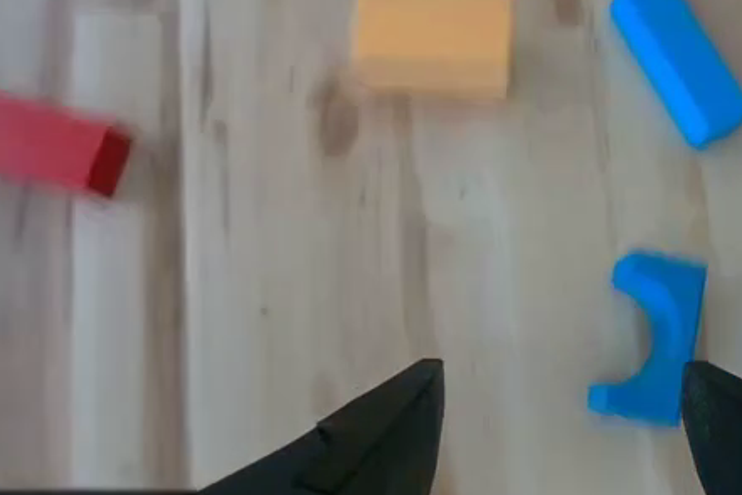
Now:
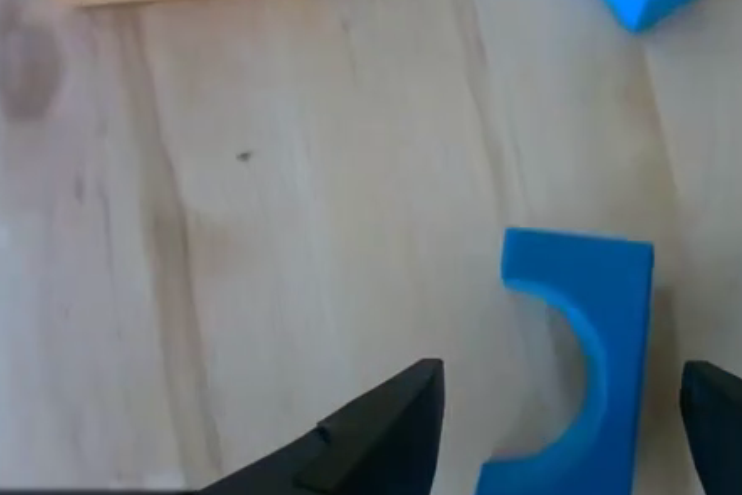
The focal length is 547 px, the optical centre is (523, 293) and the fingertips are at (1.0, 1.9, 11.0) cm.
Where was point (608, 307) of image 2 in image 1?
[680, 299]
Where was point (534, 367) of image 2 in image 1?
[624, 334]
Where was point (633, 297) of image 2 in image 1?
[692, 296]
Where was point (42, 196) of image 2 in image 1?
[339, 206]
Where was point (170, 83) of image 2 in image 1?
[422, 144]
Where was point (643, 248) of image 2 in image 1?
[701, 268]
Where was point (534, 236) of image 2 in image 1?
[639, 256]
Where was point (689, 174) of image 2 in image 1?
[721, 232]
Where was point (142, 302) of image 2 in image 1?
[395, 275]
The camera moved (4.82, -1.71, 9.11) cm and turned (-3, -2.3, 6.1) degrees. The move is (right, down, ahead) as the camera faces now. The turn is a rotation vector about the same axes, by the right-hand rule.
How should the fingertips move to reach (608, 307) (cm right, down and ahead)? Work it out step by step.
In image 1: (680, 299)
Lens distortion: small
With the camera's turn undone = (680, 299) rotated by (3, 2.3, -6.1) degrees = (703, 252)
Parallax in x = 703 - 608 = 95 px
Pixels from centre = 703 - 523 = 180 px
Depth = (focal length × move right - pixels from centre × move ahead) / parallax = (547 × 4.82 - 180 × 9.11) / 95 = (2636.54 - 1639.8) / 95 = 996.74 / 95 = 10.5 cm
Right of the camera = (x - centre x) × depth / focal length = (608 - 523) × 10.5 / 547 = 1.6 cm
Down from the camera = (y - centre y) × depth / focal length = (307 - 293) × 10.5 / 547 = 0.3 cm
From the fingertips = (right, down, depth) - fingertips = (1.6, 0.3, 10.5) - (1.0, 1.9, 11.0) = (0.6, -1.6, -0.5) cm
Is that point where the fingertips would close? maybe
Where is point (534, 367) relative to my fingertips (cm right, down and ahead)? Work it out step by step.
In image 1: (624, 334)
Lens distortion: small
With the camera's turn undone = (624, 334) rotated by (3, 2.3, -6.1) degrees = (649, 293)
Parallax in x = 649 - 534 = 115 px
Pixels from centre = 649 - 523 = 126 px
Depth = (focal length × move right - pixels from centre × move ahead) / parallax = (547 × 4.82 - 126 × 9.11) / 115 = (2636.54 - 1147.86) / 115 = 1488.68 / 115 = 12.9 cm
Right of the camera = (x - centre x) × depth / focal length = (534 - 523) × 12.9 / 547 = 0.3 cm
Down from the camera = (y - centre y) × depth / focal length = (367 - 293) × 12.9 / 547 = 1.7 cm
From the fingertips = (right, down, depth) - fingertips = (0.3, 1.7, 12.9) - (1.0, 1.9, 11.0) = (-0.7, -0.2, 1.9) cm
Is that point where the fingertips would close? no
